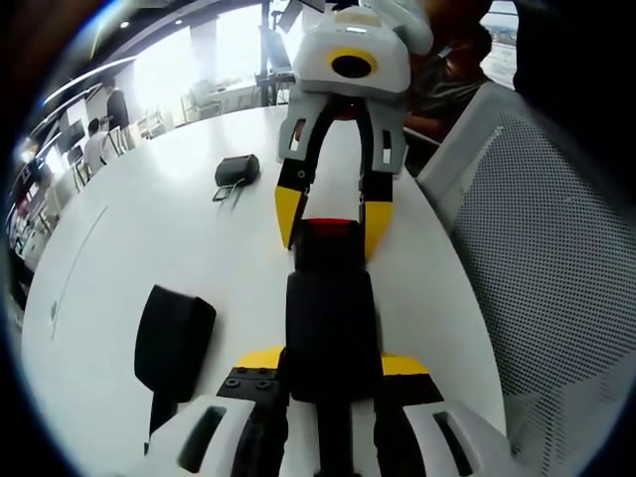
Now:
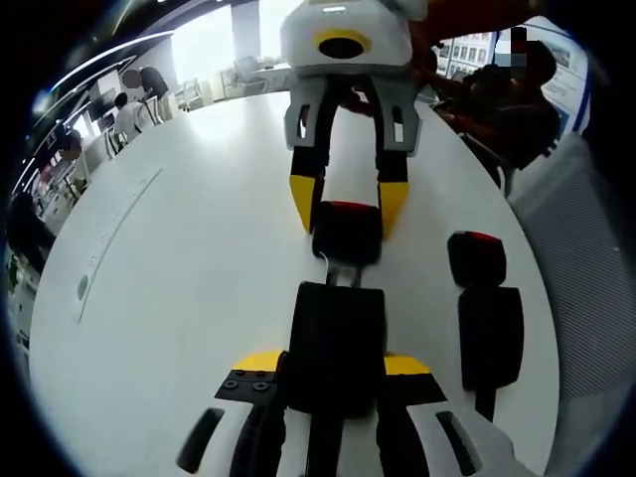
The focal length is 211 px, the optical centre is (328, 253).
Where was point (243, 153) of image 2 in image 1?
[159, 184]
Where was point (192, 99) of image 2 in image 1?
[154, 127]
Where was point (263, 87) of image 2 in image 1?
[218, 110]
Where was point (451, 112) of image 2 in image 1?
hidden
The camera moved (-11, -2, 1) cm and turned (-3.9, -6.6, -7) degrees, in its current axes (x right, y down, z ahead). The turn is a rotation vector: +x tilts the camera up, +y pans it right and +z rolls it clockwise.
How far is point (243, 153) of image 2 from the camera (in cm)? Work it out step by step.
Same point in image 1: (159, 184)
Lens distortion: too large to triangulate
Estimated depth ≈ 26.0 cm
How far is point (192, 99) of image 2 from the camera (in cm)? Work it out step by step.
Same point in image 1: (154, 127)
Lens distortion: too large to triangulate
Estimated depth ≈ 241.4 cm
